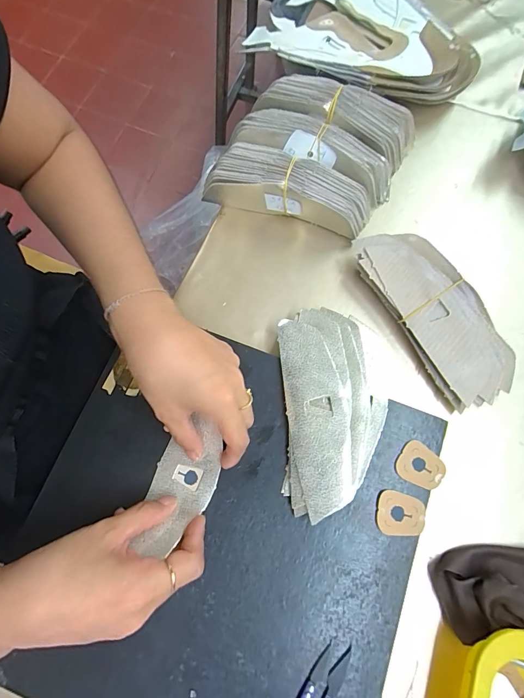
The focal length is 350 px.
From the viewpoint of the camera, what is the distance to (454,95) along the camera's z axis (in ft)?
1.36

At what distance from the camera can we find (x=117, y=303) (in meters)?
0.25

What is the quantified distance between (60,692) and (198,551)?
0.15 meters

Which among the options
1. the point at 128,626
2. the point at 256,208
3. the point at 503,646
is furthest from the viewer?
the point at 256,208

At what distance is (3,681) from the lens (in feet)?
0.84

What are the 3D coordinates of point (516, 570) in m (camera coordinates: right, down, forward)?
(0.212, 0.184, 0.291)

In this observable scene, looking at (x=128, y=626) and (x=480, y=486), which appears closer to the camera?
(x=128, y=626)

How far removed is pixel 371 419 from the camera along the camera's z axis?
302 mm

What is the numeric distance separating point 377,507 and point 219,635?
6.17 inches

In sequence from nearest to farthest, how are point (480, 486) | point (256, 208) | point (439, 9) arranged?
point (480, 486) → point (256, 208) → point (439, 9)

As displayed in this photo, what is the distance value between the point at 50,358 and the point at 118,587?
22.0cm

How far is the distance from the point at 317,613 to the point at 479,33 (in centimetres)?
70.4

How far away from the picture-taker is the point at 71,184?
282 millimetres

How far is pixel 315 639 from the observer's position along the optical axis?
0.27m

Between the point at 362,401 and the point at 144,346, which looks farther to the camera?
the point at 362,401

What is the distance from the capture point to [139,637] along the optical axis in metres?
0.27

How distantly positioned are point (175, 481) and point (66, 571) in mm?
98

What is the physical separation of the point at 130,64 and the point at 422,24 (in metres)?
1.49

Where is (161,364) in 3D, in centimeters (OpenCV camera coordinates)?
(-7.0, 1.1, 24.3)

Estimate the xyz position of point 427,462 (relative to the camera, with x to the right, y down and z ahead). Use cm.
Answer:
(14.1, 9.7, 29.8)

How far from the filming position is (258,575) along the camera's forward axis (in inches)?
10.94

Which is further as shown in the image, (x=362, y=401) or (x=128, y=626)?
(x=362, y=401)

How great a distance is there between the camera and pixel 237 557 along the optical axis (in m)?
0.28
